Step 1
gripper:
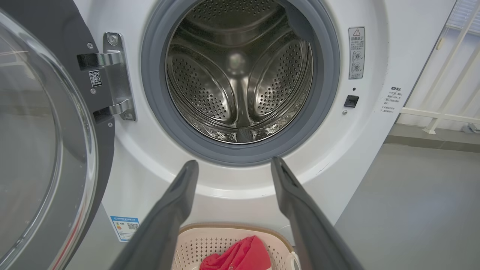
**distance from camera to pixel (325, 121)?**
Approximately 33.6 centimetres

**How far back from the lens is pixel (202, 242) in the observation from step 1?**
Approximately 43.5 centimetres

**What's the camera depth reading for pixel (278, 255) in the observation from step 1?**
Approximately 41.7 centimetres

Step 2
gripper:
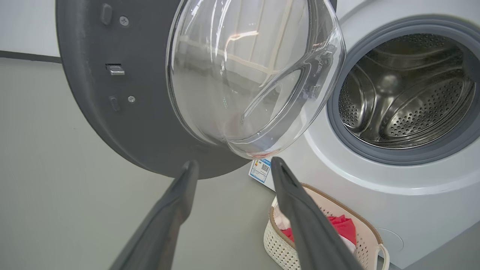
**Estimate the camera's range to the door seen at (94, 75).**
Approximately 14.3 centimetres

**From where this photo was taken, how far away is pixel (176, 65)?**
Approximately 19.0 centimetres

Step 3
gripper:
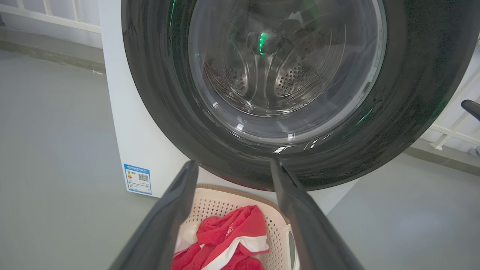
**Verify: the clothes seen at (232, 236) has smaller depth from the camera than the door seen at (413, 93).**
No

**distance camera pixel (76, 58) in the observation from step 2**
Approximately 13.3 centimetres

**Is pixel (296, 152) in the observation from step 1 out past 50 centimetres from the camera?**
No

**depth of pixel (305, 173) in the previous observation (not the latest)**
Approximately 56.5 centimetres

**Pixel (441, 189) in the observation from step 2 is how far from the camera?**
Approximately 39.3 centimetres

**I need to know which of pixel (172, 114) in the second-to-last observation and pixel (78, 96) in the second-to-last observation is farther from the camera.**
Pixel (172, 114) in the second-to-last observation

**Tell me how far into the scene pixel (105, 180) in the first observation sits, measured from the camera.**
Approximately 27.2 centimetres

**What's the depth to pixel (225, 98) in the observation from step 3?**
Approximately 35.5 centimetres

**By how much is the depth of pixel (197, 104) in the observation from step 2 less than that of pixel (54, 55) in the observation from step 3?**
69.8 centimetres

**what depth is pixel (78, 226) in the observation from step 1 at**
Approximately 16.1 centimetres

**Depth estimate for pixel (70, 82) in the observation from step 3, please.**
Approximately 88.1 centimetres

